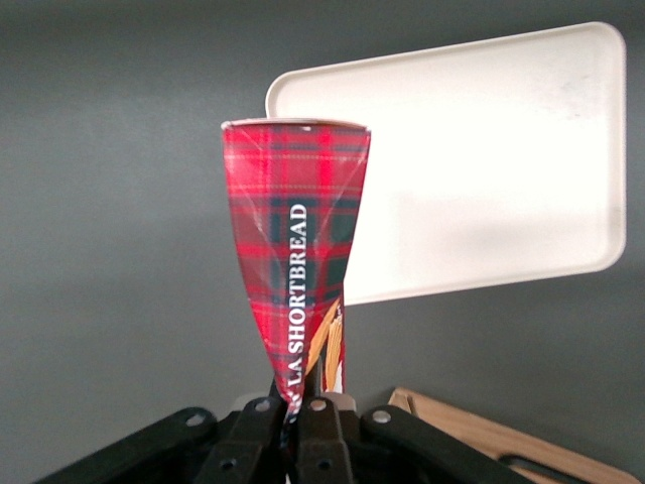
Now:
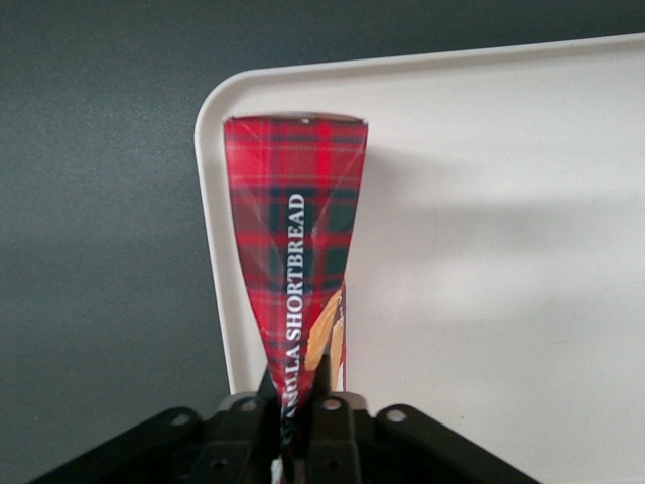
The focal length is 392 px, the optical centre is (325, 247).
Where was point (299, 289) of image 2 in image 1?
moved
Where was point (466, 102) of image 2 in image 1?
[394, 80]
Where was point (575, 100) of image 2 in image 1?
[448, 75]
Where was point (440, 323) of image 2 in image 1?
[390, 193]
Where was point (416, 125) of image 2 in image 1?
[370, 93]
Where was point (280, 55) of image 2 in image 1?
[303, 63]
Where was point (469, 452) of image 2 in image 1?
on the gripper
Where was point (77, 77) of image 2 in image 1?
[206, 80]
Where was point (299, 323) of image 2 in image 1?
moved
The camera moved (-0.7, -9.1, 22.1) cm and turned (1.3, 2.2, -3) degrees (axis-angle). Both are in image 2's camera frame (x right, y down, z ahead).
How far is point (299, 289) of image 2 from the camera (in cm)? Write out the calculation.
Same point in image 1: it moved, so can't triangulate
Depth by eye ≈ 11.1 cm
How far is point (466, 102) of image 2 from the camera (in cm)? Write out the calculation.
Same point in image 1: (394, 80)
Lens distortion: small
Corrected for the turn = (394, 80) rotated by (-1.3, -2.2, 3) degrees = (386, 95)
Parallax in x = 386 - 466 = -80 px
Pixels from centre = 386 - 325 = 61 px
Depth = (focal length × move right - pixels from centre × move ahead) / parallax = (392 × (-0.7) - 61 × 22.1) / (-80) = (-274.4 - 1348.1) / (-80) = -1622.5 / (-80) = 20.3 cm
